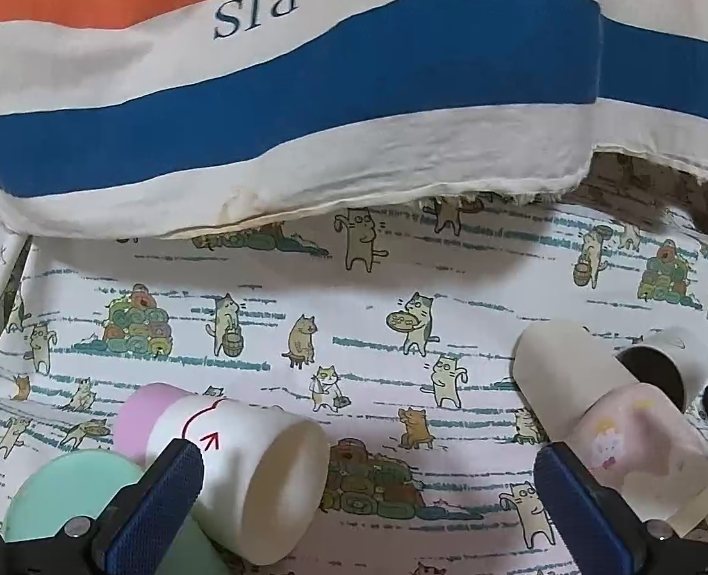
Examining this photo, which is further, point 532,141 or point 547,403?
point 547,403

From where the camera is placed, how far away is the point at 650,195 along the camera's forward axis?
38.0 cm

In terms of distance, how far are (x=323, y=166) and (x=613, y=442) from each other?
215 millimetres

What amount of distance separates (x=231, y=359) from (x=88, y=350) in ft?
0.495

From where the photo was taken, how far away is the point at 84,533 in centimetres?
5.7

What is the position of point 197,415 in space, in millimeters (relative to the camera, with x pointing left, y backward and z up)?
(76, -171, -60)

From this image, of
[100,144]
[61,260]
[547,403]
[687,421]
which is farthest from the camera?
[61,260]

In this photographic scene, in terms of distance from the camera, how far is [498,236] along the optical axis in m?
0.292

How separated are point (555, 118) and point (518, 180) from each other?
0.132 feet

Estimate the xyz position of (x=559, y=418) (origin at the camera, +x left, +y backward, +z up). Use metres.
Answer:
(-0.142, -0.234, -0.087)

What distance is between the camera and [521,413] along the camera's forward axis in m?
0.285

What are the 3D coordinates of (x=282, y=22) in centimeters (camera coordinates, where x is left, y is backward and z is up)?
(4.5, -20.4, 16.8)

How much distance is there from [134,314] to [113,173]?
145 millimetres

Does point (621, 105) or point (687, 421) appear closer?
point (687, 421)

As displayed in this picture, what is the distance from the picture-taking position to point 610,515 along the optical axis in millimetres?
62

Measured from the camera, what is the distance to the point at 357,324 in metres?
0.318

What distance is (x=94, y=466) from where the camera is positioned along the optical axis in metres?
0.117

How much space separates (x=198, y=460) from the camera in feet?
0.344

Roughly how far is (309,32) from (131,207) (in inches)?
5.93

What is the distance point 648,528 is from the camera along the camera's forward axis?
2.12 inches

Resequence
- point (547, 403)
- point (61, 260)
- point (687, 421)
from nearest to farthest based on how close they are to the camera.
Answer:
point (687, 421) → point (547, 403) → point (61, 260)

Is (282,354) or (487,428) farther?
(282,354)

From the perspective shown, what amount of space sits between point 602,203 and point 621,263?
0.080 m
